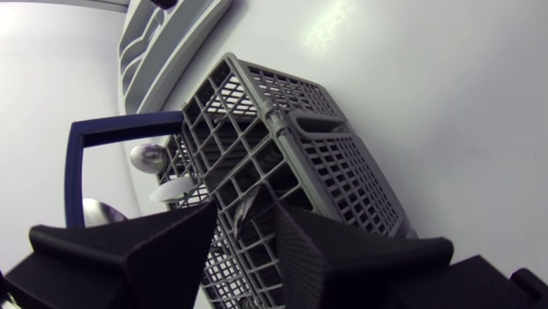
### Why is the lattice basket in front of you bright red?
It isn't red; it's grey.

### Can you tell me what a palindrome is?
A palindrome is a word or phrase that reads the same forwards and backwards, such as "level".

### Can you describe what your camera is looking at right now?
I see a grey plastic lattice basket with several compartments on a white surface, with some utensils in it. A dark blue rectangular loop sticks up on the left, and part of a grey tray with compartments is visible at the top left. The black fingers of my gripper are at the bottom of the view.

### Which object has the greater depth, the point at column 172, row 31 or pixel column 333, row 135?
The point at column 172, row 31.

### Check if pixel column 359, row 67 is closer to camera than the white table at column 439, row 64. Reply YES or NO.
NO.

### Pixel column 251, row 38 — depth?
28.7cm.

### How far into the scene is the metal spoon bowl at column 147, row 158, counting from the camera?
19.4cm.

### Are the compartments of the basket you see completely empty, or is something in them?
Some hold utensils.

